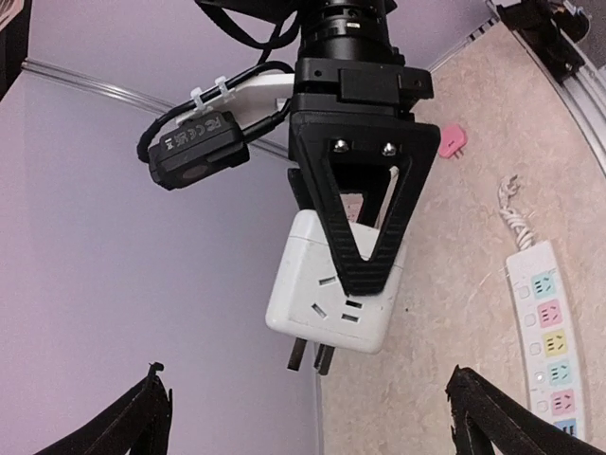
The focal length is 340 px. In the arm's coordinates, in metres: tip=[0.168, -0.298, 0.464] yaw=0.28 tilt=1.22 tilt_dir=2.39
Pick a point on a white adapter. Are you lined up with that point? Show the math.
White adapter: at (310, 308)
Going straight down, the gripper lands at: (575, 351)
Offset right in the image: about -0.028 m
Offset up in the image: about 0.036 m
Image right, in the arm's axes = (cos(yaw), sin(yaw)) = (cos(0.28), sin(0.28)) = (0.961, 0.276)
Image up, in the arm's axes = (-sin(yaw), cos(yaw)) = (-0.276, 0.961)
Move = offset right * image right + offset up * image up = -0.028 * (0.961, 0.276) + 0.036 * (-0.276, 0.961) = (-0.037, 0.027) m
New position = tip + move = (0.168, -0.298) + (-0.037, 0.027) = (0.131, -0.271) m
Length of the move = sqrt((-0.037)^2 + 0.027^2) = 0.046 m
Lined up (within 0.02 m)? 0.046 >= 0.02, so no
